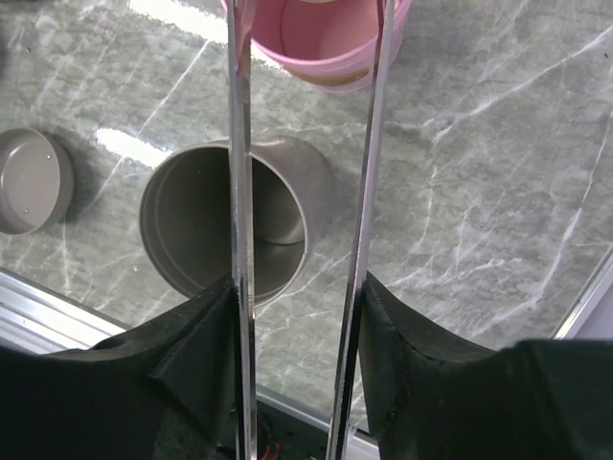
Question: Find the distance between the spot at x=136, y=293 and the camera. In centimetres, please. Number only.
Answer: 42.8

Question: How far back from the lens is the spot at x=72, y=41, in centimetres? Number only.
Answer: 36.7

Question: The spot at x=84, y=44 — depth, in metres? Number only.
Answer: 0.366

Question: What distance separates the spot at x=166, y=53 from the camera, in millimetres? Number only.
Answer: 355

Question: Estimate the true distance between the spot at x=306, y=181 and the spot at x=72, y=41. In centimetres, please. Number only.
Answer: 29.9

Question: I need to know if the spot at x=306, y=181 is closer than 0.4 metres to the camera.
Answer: Yes

